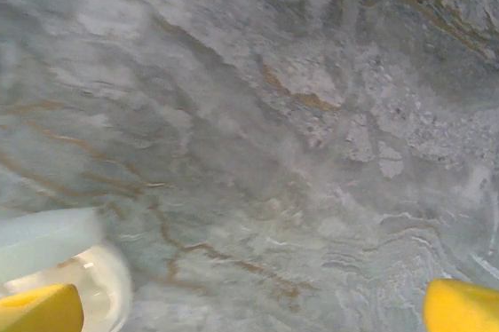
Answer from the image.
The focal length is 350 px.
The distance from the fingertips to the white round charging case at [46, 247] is 6.8 centimetres.
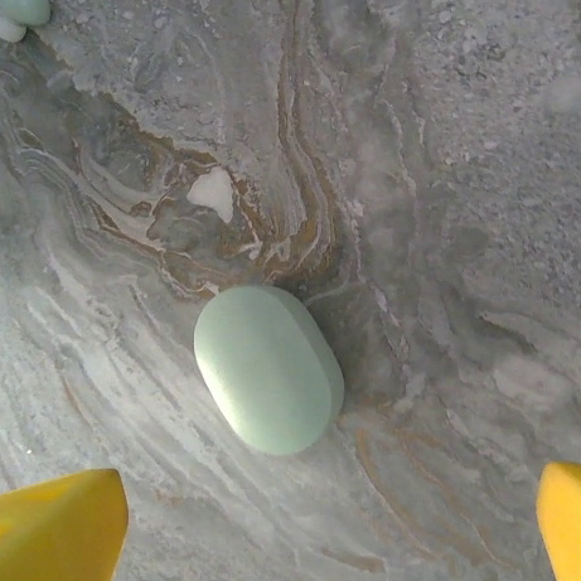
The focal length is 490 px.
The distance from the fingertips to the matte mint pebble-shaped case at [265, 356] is 7.2 centimetres.
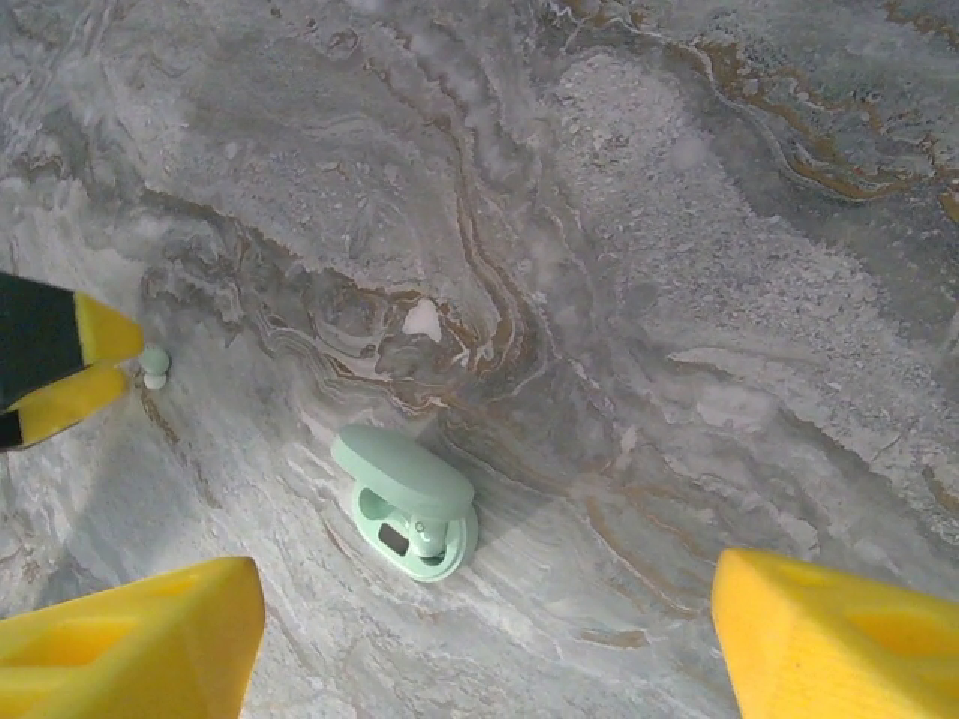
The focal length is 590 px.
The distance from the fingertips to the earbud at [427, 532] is 13.7 centimetres.
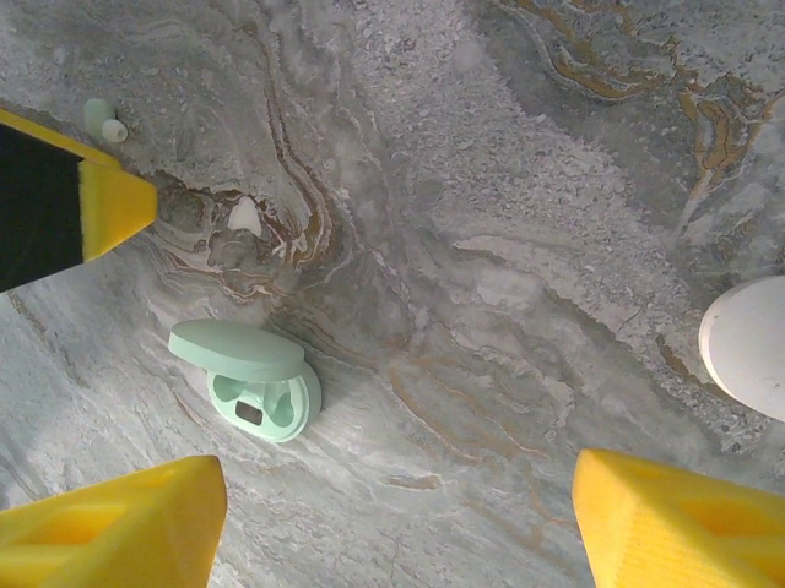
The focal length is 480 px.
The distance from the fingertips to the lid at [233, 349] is 11.2 centimetres.
